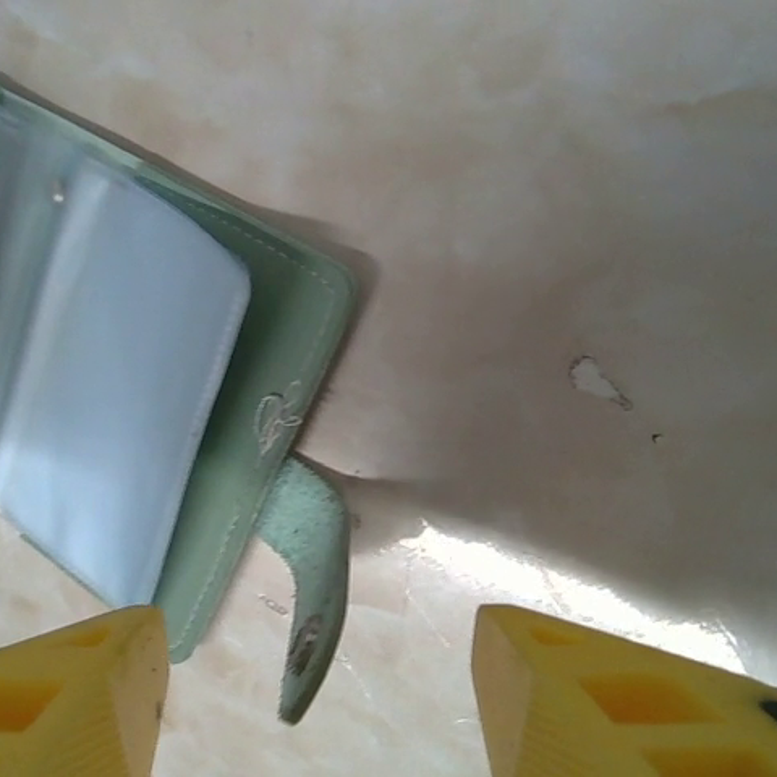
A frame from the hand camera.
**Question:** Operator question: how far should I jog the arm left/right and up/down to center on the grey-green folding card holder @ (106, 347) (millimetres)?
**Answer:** left 49 / up 19

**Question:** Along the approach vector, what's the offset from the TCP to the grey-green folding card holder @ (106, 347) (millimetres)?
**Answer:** 68

